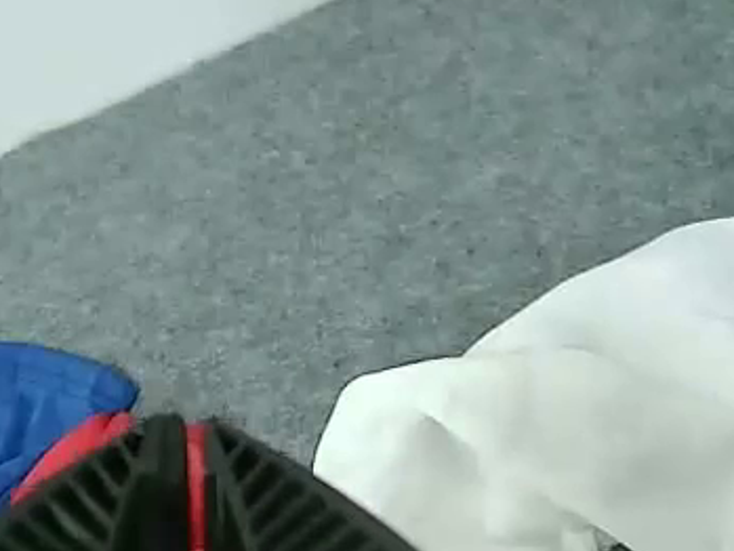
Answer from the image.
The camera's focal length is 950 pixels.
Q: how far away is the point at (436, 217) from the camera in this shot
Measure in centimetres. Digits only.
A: 45.8
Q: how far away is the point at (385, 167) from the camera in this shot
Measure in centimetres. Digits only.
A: 48.1
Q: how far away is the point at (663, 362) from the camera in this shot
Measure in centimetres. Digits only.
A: 37.8
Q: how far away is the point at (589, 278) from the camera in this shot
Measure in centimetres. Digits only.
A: 40.4
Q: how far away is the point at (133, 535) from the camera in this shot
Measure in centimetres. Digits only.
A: 11.1
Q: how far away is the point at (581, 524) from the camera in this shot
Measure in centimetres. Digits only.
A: 35.2
